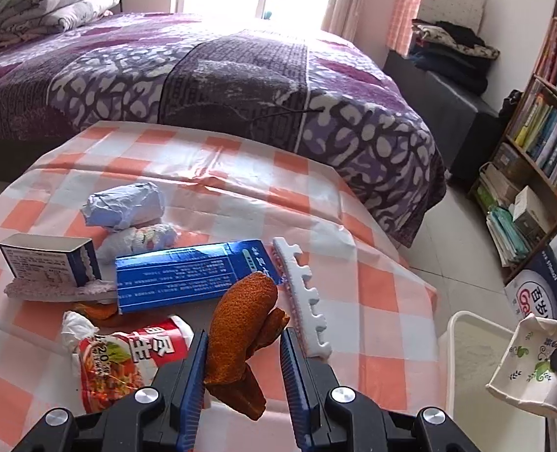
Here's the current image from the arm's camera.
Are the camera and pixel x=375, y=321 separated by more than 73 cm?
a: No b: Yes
a
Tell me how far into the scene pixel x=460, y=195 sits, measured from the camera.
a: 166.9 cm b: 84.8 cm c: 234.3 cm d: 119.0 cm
d
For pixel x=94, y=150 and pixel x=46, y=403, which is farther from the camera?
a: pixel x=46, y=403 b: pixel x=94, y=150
b
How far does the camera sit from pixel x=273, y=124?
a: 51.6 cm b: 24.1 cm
a
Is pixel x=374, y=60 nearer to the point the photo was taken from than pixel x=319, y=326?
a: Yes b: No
b
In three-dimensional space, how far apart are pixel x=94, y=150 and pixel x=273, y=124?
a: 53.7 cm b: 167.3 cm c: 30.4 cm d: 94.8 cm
c
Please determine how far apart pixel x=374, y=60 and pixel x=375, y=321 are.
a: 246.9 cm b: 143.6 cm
a
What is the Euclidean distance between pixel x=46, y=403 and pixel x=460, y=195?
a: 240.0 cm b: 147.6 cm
b
